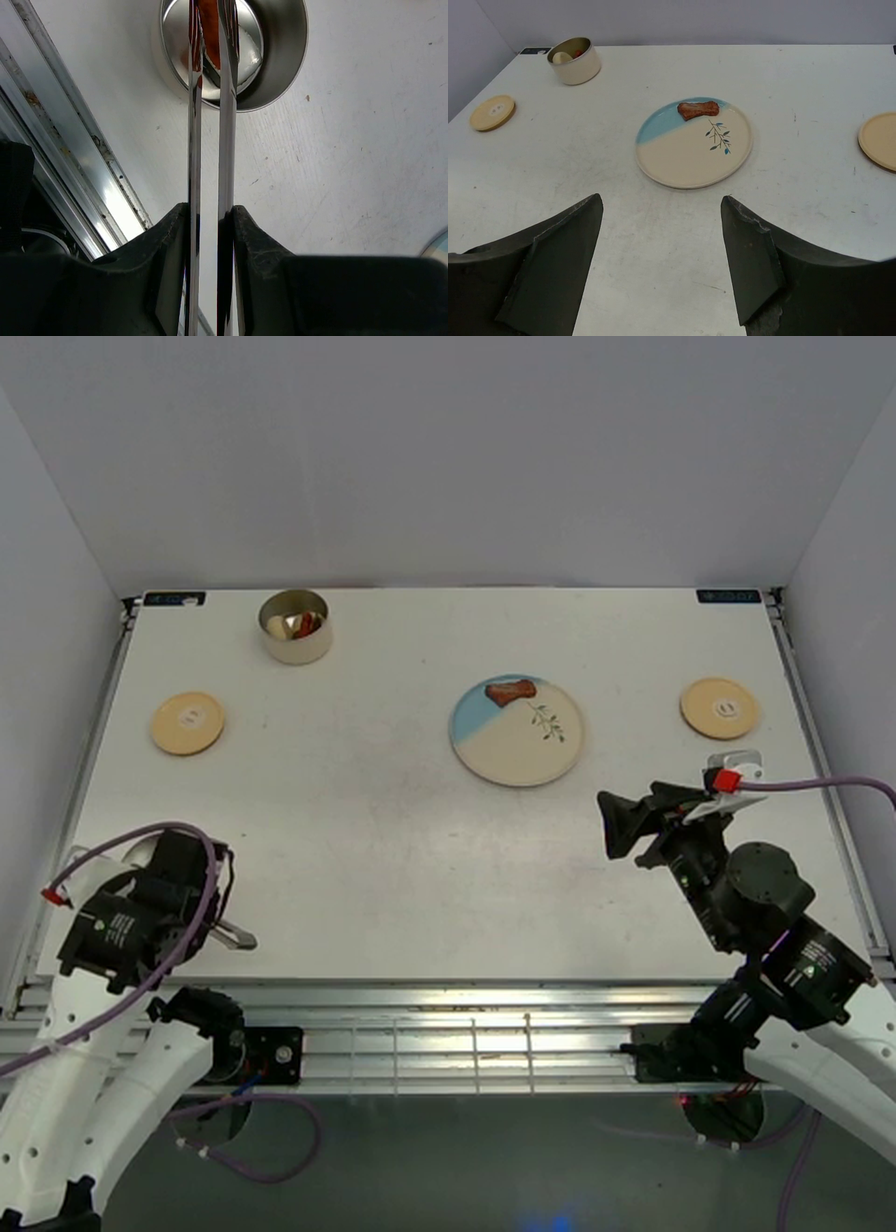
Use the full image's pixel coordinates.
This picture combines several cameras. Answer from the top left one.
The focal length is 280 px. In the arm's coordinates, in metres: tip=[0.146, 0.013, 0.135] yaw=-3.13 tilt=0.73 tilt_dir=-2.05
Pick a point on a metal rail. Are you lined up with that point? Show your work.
Metal rail: at (77, 175)
Where the gripper would land if lowered vertically: (163, 157)
Offset right in the image ≈ -0.076 m
Offset up in the image ≈ -0.012 m
Image right, in the arm's axes = (cos(yaw), sin(yaw)) = (cos(-3.13), sin(-3.13)) = (-1.000, -0.012)
Image up, in the arm's axes = (-sin(yaw), cos(yaw)) = (0.012, -1.000)
Move = offset right · image right + offset up · image up = -0.076 · (-1.000, -0.012) + (-0.012) · (0.012, -1.000) = (0.076, 0.013) m
Goal = tip + move = (0.146, 0.013) + (0.076, 0.013) = (0.222, 0.026) m
Length of the move = √(0.076² + 0.013²) = 0.077 m
Lined up (within 0.02 m)? 0.077 ≥ 0.02, so no
